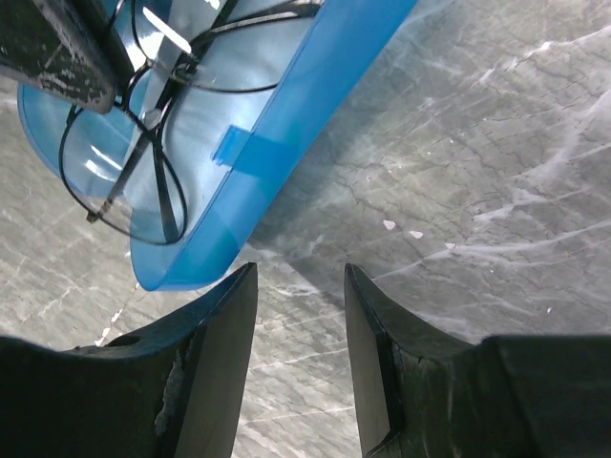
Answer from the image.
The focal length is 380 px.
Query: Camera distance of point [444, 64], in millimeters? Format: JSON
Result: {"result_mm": 118}
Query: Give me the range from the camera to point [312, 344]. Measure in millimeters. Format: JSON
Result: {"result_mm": 180}
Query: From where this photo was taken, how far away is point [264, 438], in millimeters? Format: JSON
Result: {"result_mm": 219}
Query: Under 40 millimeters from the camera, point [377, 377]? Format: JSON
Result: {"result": false}
